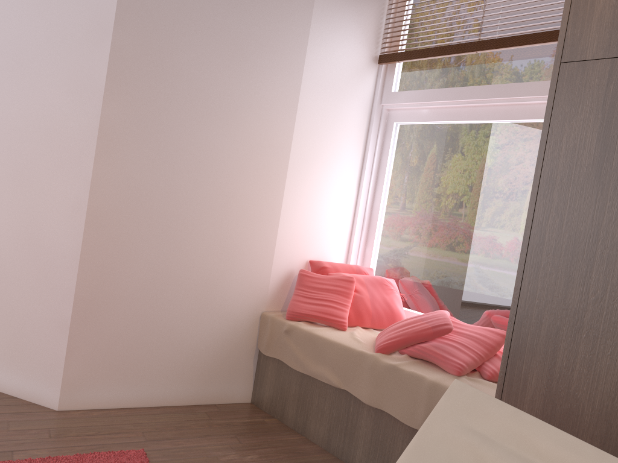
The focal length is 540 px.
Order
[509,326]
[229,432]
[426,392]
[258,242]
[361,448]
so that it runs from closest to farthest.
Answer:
[509,326] → [426,392] → [361,448] → [229,432] → [258,242]

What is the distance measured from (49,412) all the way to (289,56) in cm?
216

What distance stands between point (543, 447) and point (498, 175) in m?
1.95

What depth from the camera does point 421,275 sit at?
3.14m

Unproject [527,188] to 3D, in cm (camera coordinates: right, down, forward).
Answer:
(111, -22, 272)

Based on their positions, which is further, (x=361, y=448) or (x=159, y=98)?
(x=159, y=98)

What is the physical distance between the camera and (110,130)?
252 cm

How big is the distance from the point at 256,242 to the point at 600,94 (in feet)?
5.87

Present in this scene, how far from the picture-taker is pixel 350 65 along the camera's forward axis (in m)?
3.21

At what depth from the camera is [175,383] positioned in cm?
281

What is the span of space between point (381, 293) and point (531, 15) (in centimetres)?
166

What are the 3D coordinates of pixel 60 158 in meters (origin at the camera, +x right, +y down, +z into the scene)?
(-1.19, -0.35, 2.56)

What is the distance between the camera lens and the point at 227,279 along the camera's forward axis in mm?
2893

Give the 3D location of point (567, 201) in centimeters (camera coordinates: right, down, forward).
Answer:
(90, -11, 186)

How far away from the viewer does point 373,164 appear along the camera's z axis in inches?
134

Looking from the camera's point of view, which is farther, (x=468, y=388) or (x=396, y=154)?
(x=396, y=154)

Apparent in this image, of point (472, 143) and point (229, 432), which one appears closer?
point (229, 432)

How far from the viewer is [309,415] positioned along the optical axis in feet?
8.82

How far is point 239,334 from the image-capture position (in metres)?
2.96

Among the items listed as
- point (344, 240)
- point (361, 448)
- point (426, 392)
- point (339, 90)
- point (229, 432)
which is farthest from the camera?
point (344, 240)

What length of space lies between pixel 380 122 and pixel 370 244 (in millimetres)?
781

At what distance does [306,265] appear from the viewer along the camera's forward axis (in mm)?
3186

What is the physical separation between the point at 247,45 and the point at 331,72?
1.80 feet
